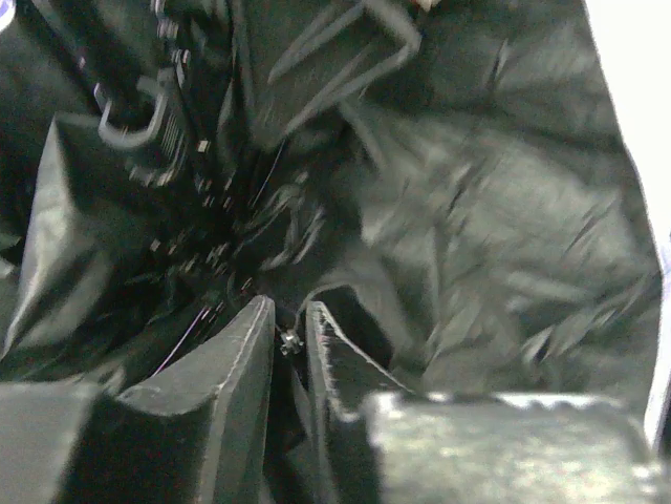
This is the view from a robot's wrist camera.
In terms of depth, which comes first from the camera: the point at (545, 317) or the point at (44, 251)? the point at (44, 251)
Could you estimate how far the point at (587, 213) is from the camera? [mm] Depth: 289 millimetres.
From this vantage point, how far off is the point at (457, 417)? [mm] Approximately 33 millimetres.
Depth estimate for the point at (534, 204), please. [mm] 290 millimetres from the camera.
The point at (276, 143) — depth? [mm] 193 millimetres or so.
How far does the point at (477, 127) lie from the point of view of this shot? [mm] It's roughly 306 millimetres from the lens.
